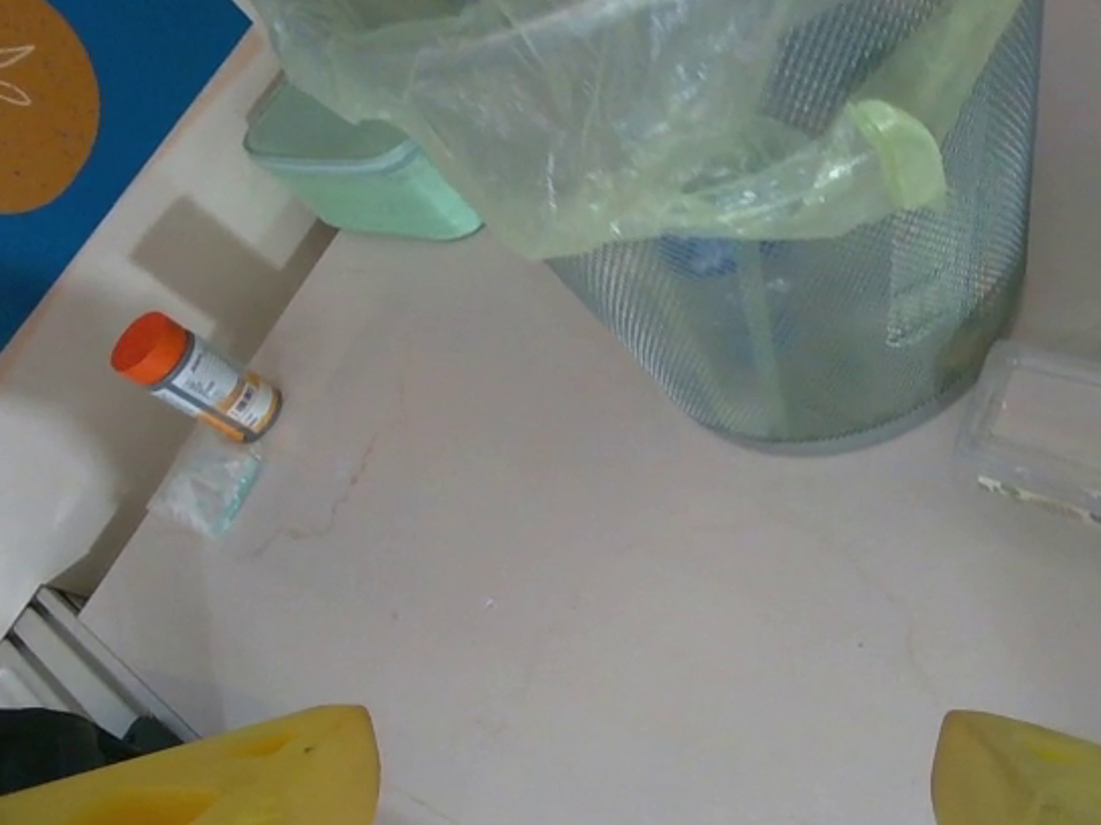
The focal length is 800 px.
object width the small orange-capped bottle	50 mm
the small orange-capped bottle z distance from camera	543 mm
